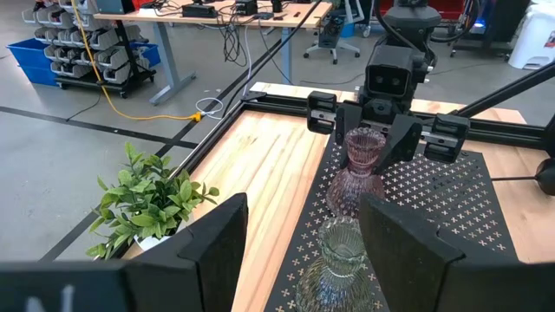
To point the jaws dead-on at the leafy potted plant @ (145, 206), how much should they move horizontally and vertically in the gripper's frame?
In the tool frame, pointing the fingers straight at the leafy potted plant @ (145, 206) calls for a shift of 0.182 meters to the left and 0.123 meters down.
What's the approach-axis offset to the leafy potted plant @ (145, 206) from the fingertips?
Projected onto the approach axis, the distance from the fingertips to the leafy potted plant @ (145, 206) comes to 0.215 meters.
